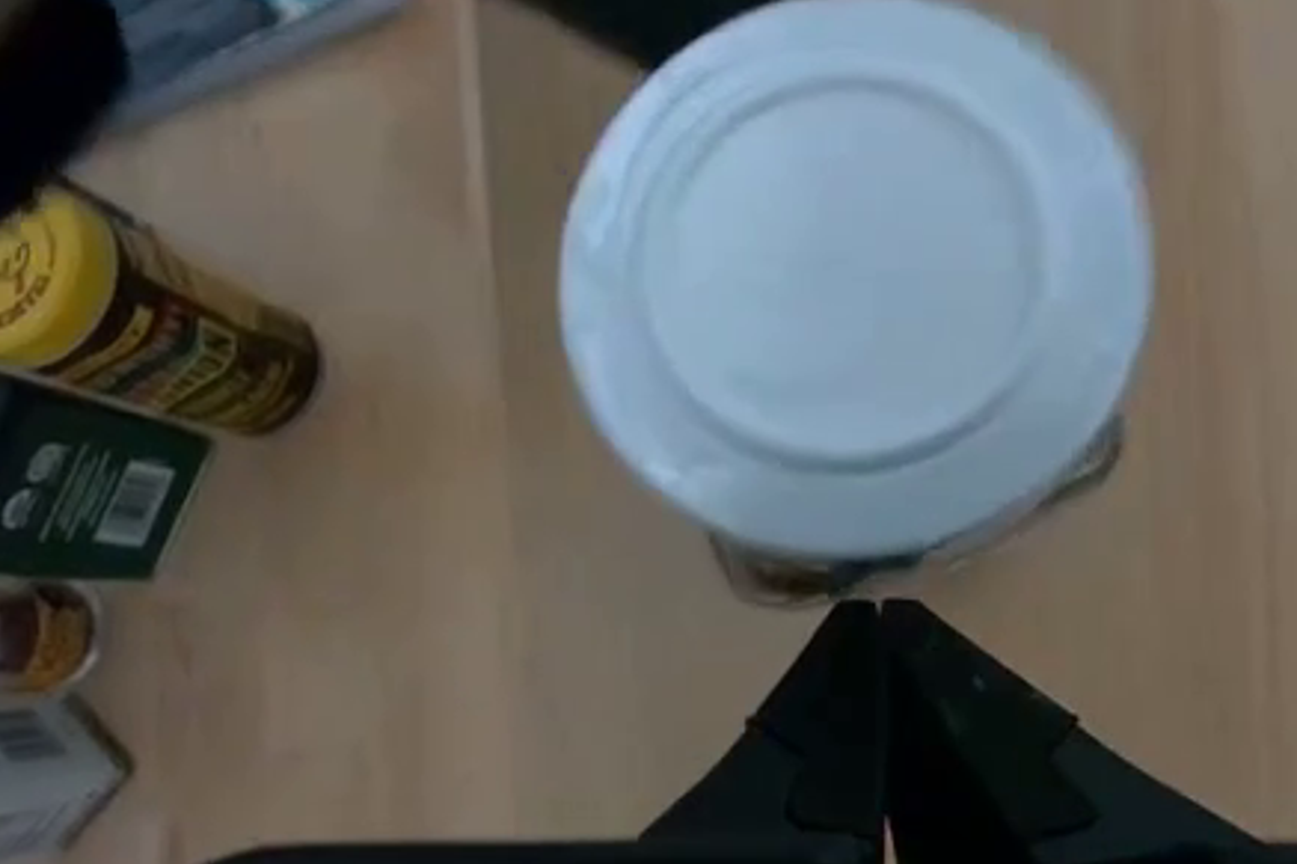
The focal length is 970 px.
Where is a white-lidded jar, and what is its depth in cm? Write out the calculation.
Position in the image: (856, 236)
Opposite edges: (604, 431), (1113, 132)
Size in pixels = √((1113 − 604)² + (431 − 132)²) = 590 px
Physical size ≈ 4.7 cm
Depth = focal length × physical size ÷ size in pixels = 970 × 4.7 ÷ 590 = 7.7 cm
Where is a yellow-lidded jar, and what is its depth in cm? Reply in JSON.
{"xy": [63, 295], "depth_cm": 25.2}
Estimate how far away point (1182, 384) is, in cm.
17.3
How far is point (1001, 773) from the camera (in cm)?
6.7
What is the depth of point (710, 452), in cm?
7.8
